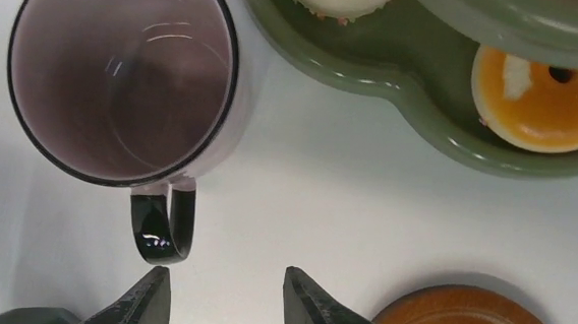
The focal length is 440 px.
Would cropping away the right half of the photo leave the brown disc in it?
no
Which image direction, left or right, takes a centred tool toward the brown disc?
right
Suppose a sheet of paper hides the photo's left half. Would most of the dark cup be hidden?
yes
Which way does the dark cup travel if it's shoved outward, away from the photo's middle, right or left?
left
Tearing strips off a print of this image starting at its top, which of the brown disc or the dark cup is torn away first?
the dark cup
